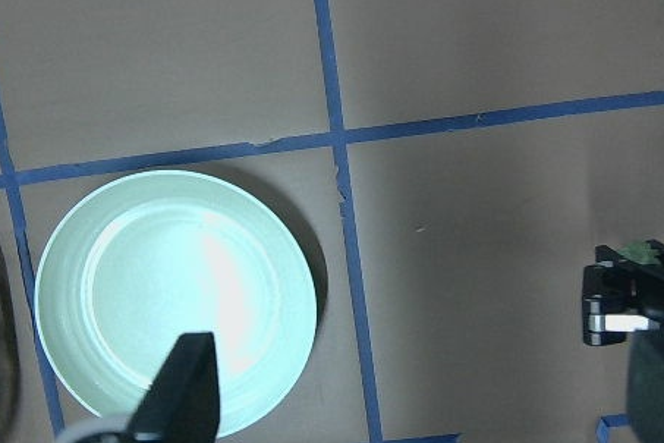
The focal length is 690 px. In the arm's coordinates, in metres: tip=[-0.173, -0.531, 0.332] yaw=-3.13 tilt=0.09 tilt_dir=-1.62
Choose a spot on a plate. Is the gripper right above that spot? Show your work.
Plate: pixel (166, 254)
Going straight down, the gripper lands at: (397, 180)
Error right in the picture ≈ -0.167 m
Error up in the picture ≈ -0.051 m
Picture right, in the arm's axes = (cos(yaw), sin(yaw)) = (cos(-3.13), sin(-3.13)) = (-1.000, -0.012)
Picture up, in the arm's axes = (-sin(yaw), cos(yaw)) = (0.012, -1.000)
Move = error right × picture right + error up × picture up = -0.167 × (-1.000, -0.012) + (-0.051) × (0.012, -1.000) = (0.166, 0.053) m
Target = tip + move = (-0.173, -0.531) + (0.166, 0.053) = (-0.007, -0.478) m
Distance to move = √(0.166² + 0.053²) = 0.174 m
Lined up (within 0.02 m)? 0.174 ≥ 0.02, so no
